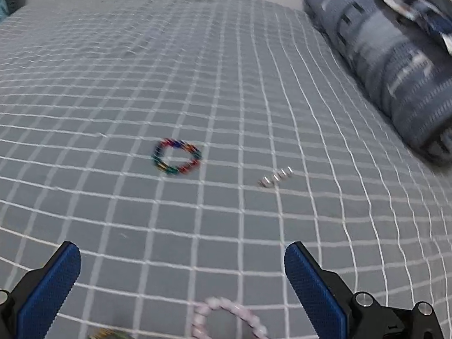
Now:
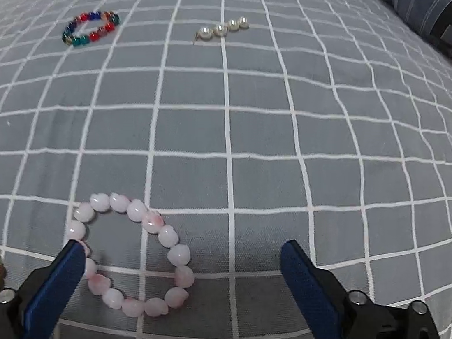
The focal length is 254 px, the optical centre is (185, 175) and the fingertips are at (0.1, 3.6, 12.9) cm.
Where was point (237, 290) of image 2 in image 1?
out of view
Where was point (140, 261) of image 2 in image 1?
[237, 335]
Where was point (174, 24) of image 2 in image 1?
[243, 169]
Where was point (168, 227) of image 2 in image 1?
[255, 317]
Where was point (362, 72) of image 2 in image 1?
[364, 207]
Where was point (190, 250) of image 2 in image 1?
[266, 328]
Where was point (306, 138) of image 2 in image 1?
[325, 261]
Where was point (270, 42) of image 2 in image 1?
[306, 189]
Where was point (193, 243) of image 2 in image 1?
[267, 324]
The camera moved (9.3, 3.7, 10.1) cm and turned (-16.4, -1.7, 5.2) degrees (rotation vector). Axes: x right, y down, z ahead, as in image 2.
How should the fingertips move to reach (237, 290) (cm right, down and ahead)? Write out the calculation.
Match in image 1: out of view, so can't triangulate
Depth ≈ 12.3 cm
Right of the camera ≈ 2.8 cm
Down from the camera ≈ 6.1 cm
Offset = (right, down, depth) - fingertips = (2.8, 6.1, 12.3) - (0.1, 3.6, 12.9) = (2.7, 2.5, -0.6) cm
Between the fingers? no
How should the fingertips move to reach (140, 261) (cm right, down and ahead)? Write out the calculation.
Match in image 1: (237, 335)
Lens distortion: too large to triangulate
Depth ≈ 13.5 cm
Right of the camera ≈ -2.5 cm
Down from the camera ≈ 4.8 cm
Offset = (right, down, depth) - fingertips = (-2.5, 4.8, 13.5) - (0.1, 3.6, 12.9) = (-2.6, 1.2, 0.6) cm
Between the fingers? maybe
